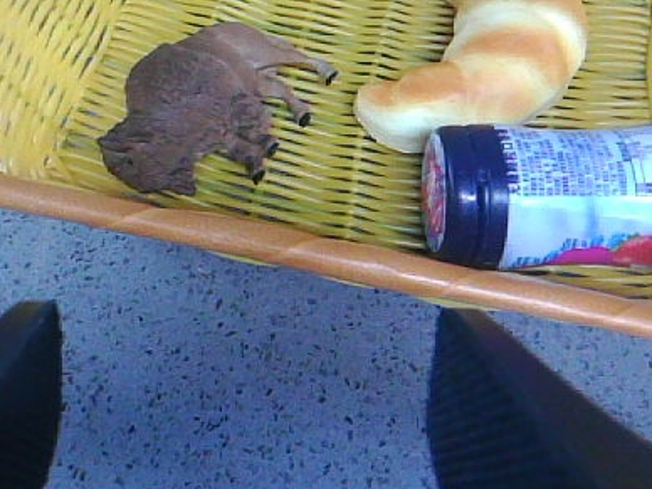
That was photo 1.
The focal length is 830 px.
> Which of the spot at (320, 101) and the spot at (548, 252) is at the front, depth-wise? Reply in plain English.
It's the spot at (548, 252).
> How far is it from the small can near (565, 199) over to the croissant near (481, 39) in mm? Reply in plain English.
approx 74 millimeters
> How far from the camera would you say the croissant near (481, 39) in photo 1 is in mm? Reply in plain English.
302 millimeters.
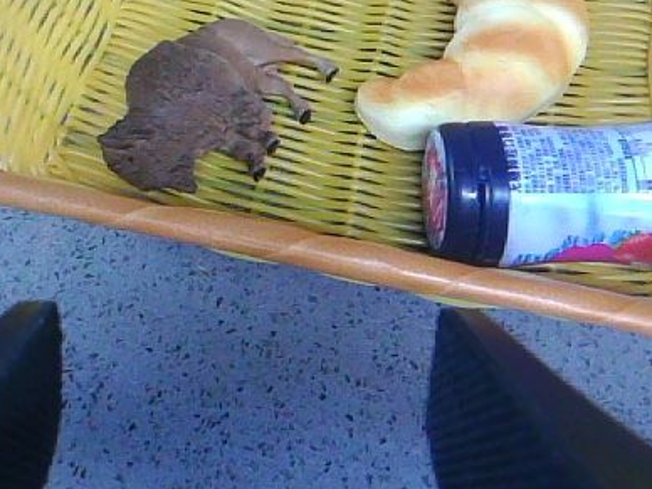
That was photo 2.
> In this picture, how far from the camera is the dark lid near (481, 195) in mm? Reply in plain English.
Depth: 262 millimeters.
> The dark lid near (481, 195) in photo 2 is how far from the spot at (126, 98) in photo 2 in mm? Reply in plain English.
Estimated: 125 millimeters.
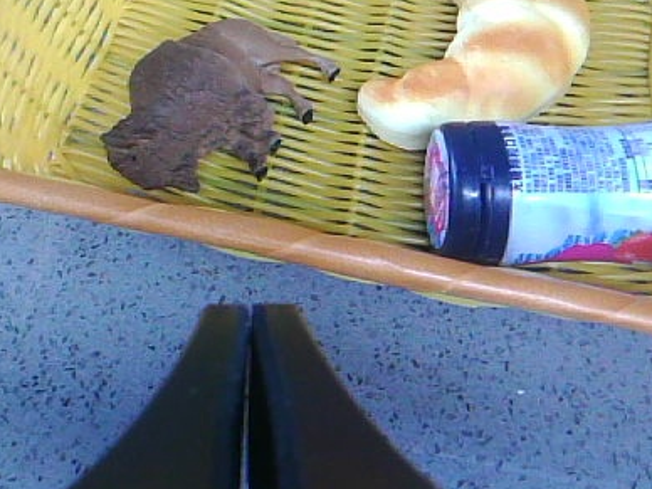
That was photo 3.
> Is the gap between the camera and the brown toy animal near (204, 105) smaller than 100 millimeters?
no
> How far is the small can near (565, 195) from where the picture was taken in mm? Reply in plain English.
Maybe 263 millimeters.
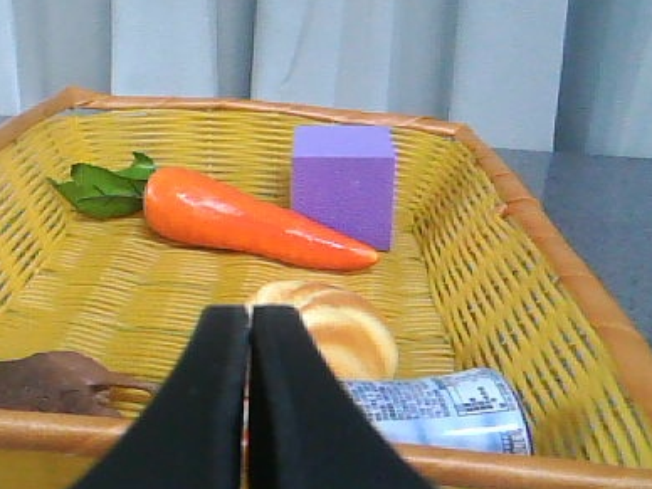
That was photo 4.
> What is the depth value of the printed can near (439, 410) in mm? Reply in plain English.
270 millimeters from the camera.
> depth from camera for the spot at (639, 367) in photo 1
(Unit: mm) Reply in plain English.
I'd say 294 millimeters.
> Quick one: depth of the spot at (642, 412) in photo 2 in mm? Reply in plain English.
It's about 286 millimeters away.
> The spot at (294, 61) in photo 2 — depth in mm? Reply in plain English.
Approximately 316 millimeters.
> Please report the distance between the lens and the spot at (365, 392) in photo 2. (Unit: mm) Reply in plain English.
279 millimeters or so.
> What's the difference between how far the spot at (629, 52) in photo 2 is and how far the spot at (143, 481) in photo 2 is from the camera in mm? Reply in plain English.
Just about 85 millimeters.
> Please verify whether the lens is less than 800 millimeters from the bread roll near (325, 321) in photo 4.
yes
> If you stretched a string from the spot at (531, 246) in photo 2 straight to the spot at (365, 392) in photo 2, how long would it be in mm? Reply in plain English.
Looks like 71 millimeters.
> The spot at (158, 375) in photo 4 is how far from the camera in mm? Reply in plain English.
About 353 millimeters.
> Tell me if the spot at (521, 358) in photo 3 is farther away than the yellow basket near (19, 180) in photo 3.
yes
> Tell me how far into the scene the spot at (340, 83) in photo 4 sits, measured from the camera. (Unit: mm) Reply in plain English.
The spot at (340, 83) in photo 4 sits about 735 millimeters away.
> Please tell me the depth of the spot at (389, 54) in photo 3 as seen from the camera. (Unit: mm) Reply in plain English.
334 millimeters or so.
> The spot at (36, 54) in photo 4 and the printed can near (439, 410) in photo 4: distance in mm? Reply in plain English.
593 millimeters or so.
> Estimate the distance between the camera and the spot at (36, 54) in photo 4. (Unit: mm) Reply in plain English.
The depth is 729 millimeters.
